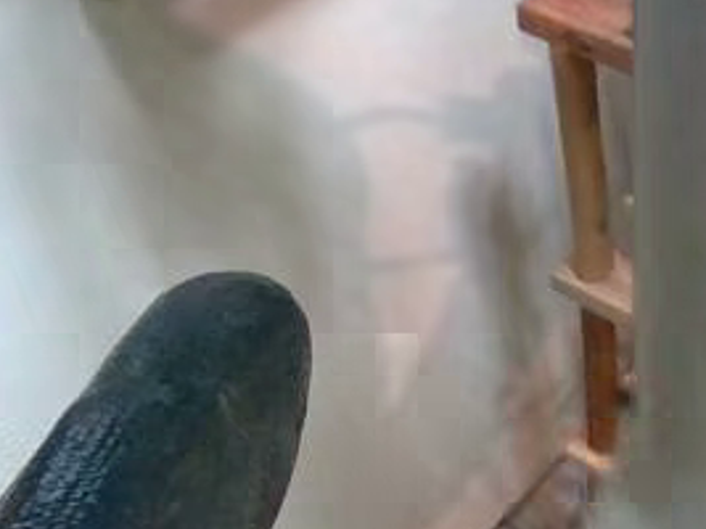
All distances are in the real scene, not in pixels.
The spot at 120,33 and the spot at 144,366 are 35.8 centimetres apart.
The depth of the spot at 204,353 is 8.5 centimetres.
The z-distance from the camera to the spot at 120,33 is 41.8 centimetres.
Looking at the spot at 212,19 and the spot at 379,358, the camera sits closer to the spot at 212,19.
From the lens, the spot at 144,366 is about 8.1 centimetres away.
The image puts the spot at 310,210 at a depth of 54.2 centimetres.
